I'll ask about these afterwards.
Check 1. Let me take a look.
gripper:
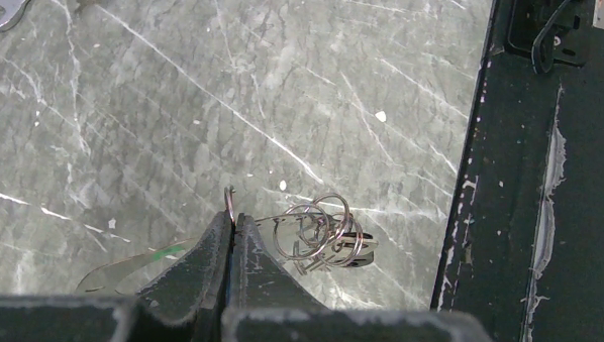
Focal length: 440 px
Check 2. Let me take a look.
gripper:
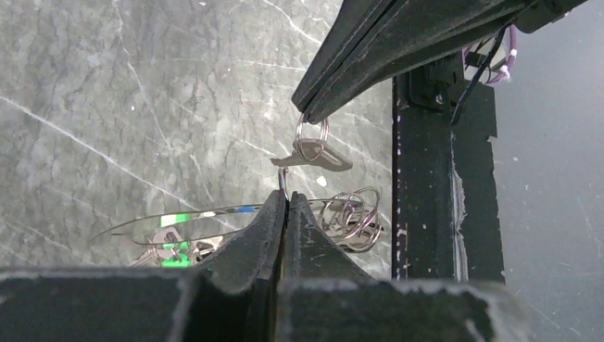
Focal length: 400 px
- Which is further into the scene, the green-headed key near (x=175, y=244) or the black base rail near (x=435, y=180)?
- The more distant is the black base rail.
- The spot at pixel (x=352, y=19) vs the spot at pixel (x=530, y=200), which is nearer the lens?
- It's the spot at pixel (x=352, y=19).
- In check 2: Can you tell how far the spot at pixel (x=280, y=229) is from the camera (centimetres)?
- Depth: 10.6 cm.
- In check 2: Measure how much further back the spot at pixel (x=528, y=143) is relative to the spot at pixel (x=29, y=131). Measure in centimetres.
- Around 12.7 cm, I think.
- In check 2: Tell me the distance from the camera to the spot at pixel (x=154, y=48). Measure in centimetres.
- It's roughly 37.4 cm from the lens.
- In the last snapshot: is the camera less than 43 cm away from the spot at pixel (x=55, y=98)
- Yep
